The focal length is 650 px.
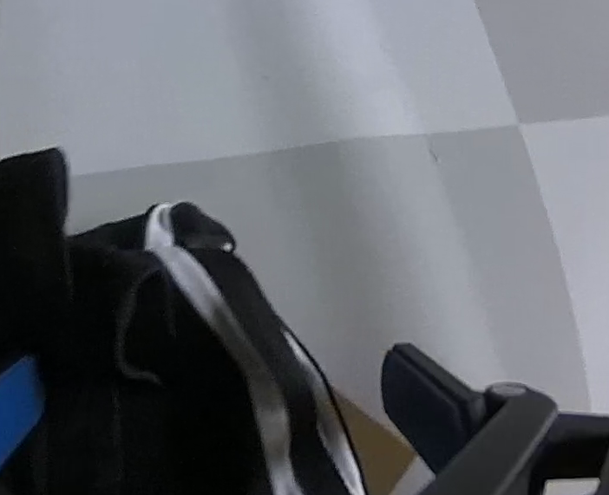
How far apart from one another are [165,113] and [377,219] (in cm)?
7.2

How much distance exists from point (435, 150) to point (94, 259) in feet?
0.363

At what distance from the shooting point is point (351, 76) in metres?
0.202

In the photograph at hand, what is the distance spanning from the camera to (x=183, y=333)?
0.475 ft

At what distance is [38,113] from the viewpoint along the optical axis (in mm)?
189

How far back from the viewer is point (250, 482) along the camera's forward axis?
0.471 ft

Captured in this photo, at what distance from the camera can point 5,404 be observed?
10.4cm

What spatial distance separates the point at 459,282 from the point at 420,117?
5.4 centimetres

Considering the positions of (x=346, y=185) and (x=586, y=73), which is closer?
(x=346, y=185)

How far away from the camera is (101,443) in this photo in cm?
13.9

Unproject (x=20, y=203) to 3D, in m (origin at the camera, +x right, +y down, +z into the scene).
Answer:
(-0.065, -0.010, 0.139)

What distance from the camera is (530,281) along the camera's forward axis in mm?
186

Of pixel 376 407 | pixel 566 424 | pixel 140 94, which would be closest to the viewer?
pixel 566 424

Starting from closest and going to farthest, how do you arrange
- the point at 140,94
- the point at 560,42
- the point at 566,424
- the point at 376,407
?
the point at 566,424
the point at 376,407
the point at 140,94
the point at 560,42

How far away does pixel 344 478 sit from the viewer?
150 millimetres

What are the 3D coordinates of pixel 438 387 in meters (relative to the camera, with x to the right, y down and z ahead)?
(0.025, 0.025, 0.114)

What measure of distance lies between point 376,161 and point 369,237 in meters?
0.025

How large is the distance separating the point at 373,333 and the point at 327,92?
0.250 feet

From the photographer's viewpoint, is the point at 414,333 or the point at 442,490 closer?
the point at 442,490

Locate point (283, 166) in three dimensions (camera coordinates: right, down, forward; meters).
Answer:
(-0.006, -0.024, 0.190)

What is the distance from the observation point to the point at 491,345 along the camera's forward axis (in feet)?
0.586

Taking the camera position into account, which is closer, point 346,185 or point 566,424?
point 566,424
